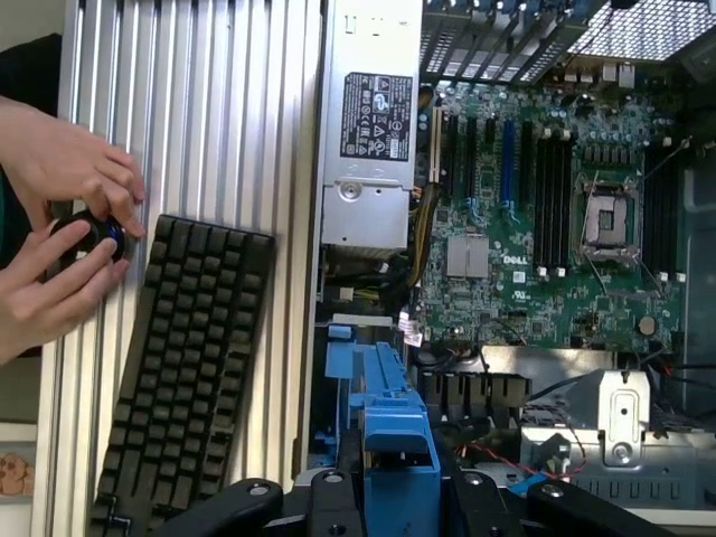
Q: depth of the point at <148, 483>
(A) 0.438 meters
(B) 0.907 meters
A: (A) 0.438 meters
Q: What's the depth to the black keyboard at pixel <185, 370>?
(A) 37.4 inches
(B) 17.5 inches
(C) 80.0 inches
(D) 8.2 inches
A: (B) 17.5 inches
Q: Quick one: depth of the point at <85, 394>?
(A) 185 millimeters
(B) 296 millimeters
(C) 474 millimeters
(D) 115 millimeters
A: (C) 474 millimeters
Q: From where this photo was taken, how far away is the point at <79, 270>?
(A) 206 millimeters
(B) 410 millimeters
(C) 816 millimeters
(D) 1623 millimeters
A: (B) 410 millimeters
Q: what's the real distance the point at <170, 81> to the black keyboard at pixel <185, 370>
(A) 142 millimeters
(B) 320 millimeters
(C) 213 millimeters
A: (B) 320 millimeters
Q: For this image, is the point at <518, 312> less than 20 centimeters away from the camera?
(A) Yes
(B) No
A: (B) No
